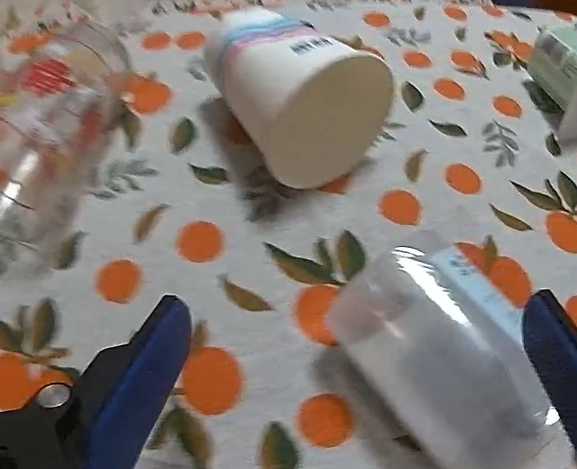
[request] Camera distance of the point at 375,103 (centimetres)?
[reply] I'd estimate 20.8 centimetres.
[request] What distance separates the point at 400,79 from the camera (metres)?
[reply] I'd estimate 0.277 metres.
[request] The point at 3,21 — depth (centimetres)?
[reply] I'd estimate 70.3 centimetres.
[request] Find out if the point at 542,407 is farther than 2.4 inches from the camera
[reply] yep
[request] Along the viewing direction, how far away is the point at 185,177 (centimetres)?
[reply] Approximately 22.8 centimetres.
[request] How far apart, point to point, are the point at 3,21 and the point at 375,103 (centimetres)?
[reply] The distance is about 84.6 centimetres.
